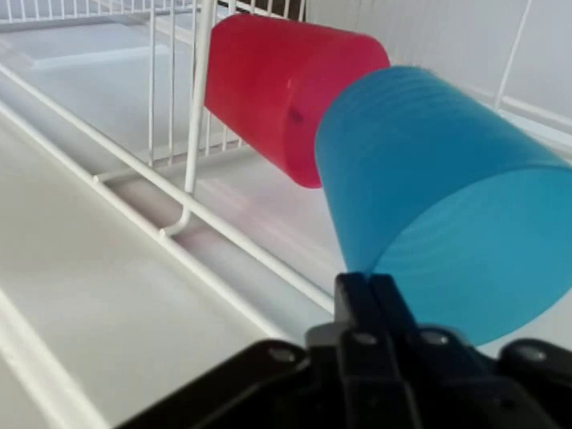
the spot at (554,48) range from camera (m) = 0.985
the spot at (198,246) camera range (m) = 0.281
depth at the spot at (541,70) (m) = 1.014
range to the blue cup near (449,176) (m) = 0.151
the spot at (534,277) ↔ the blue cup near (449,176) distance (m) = 0.059
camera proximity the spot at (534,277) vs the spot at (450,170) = spot at (450,170)
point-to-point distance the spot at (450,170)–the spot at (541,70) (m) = 0.970
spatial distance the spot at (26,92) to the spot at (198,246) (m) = 0.225
